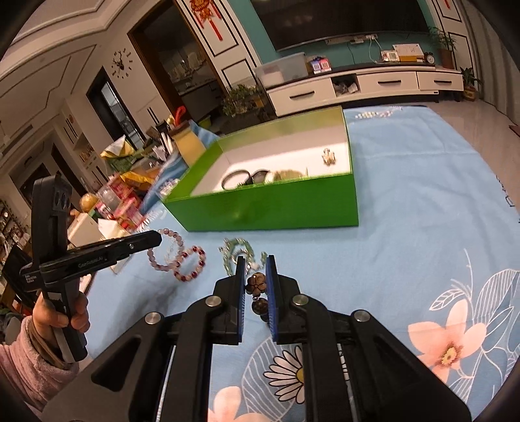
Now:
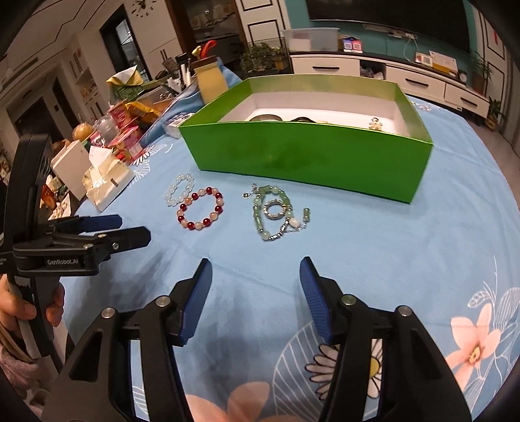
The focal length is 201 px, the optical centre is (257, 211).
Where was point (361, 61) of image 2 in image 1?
[332, 78]
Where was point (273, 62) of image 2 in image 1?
[253, 101]
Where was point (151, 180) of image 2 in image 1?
hidden
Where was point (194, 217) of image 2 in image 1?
[185, 271]
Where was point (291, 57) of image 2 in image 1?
[267, 92]
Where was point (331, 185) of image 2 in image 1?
[284, 228]
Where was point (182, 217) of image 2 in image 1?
[177, 273]
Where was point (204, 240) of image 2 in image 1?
[192, 289]
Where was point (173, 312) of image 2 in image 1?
on the gripper
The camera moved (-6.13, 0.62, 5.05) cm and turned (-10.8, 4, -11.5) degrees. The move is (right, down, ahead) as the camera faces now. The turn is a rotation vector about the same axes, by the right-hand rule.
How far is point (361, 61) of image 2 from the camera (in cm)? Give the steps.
Same point in image 1: (332, 78)
Lens distortion: too large to triangulate
Estimated depth ≈ 117.5 cm
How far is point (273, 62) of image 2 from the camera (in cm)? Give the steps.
Same point in image 1: (253, 101)
Lens distortion: too large to triangulate
Estimated depth ≈ 156.9 cm
